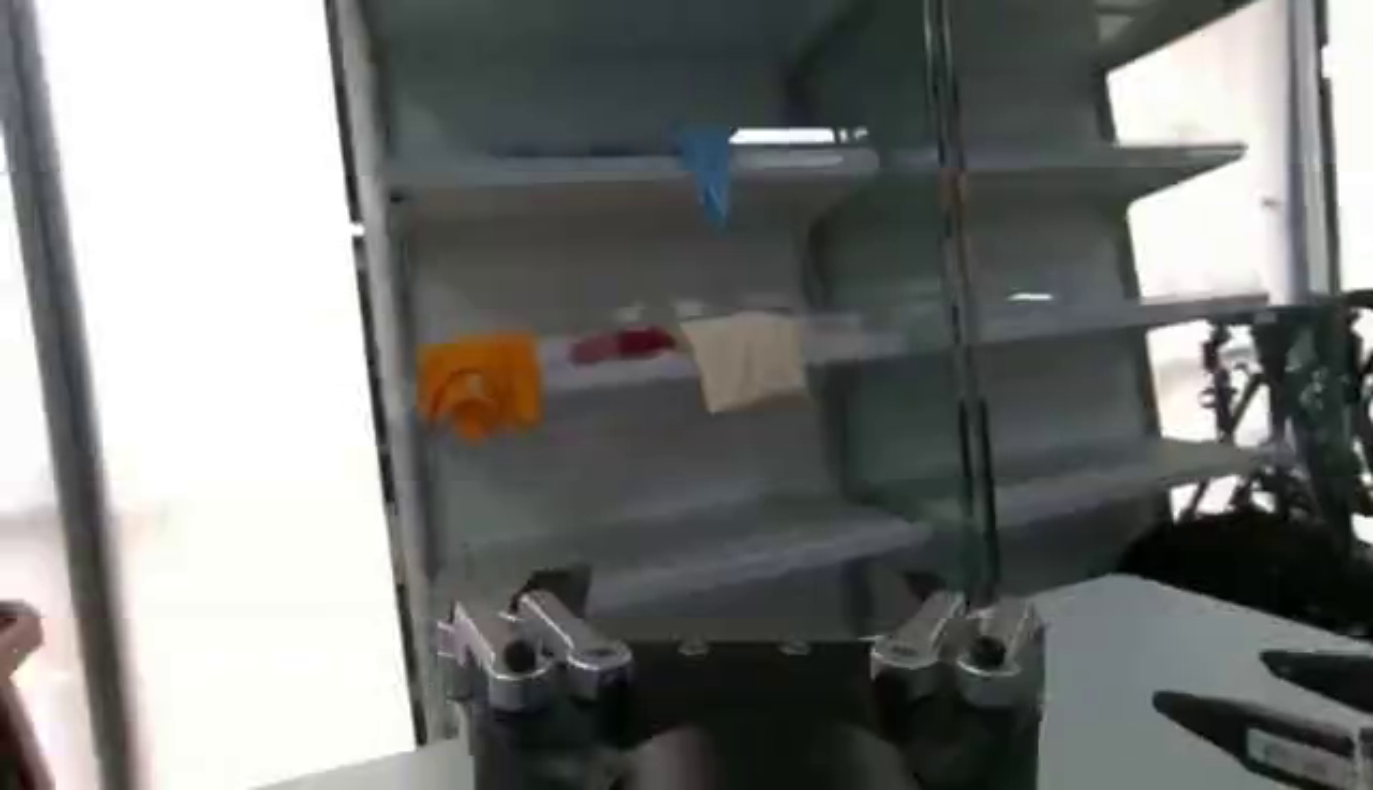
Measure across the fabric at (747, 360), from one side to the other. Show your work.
Real size ≈ 15.5 cm
Opposite edges: (738, 314), (755, 402)
Apparent size = √((755 - 738)² + (402 - 314)²) = 90 px
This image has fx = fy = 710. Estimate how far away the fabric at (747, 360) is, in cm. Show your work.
Depth = focal length × real size / apparent size = 710 × 15.5 / 90 = 122.3 cm
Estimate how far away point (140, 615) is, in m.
1.49
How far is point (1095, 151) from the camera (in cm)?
144.5
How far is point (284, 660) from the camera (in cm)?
155.5
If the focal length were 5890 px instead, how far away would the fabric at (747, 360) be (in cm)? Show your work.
Depth = focal length × real size / apparent size = 5890 × 15.5 / 90 = 1014.4 cm
